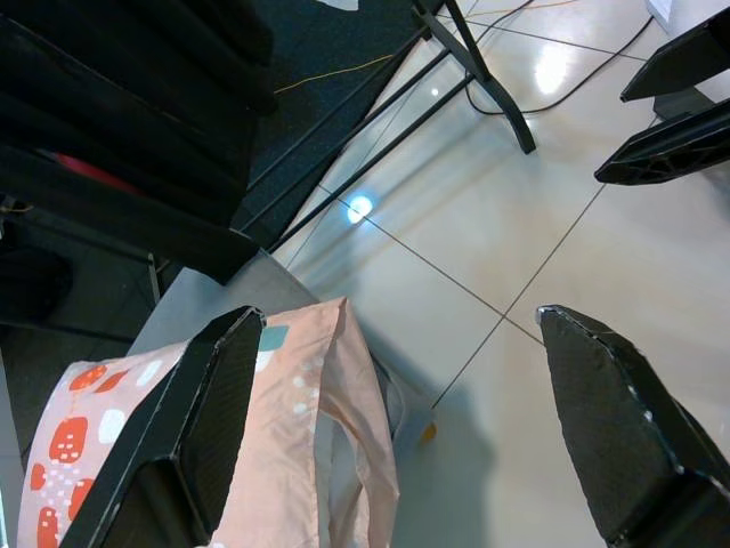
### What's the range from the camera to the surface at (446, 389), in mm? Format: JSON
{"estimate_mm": 866}

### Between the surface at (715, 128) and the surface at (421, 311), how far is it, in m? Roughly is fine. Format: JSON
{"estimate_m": 0.72}

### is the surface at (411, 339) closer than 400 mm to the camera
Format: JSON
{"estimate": false}

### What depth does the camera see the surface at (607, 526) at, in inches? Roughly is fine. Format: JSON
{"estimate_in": 3}

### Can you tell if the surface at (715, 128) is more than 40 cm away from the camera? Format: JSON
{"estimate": false}

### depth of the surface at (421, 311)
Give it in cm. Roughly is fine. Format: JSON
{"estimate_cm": 92}

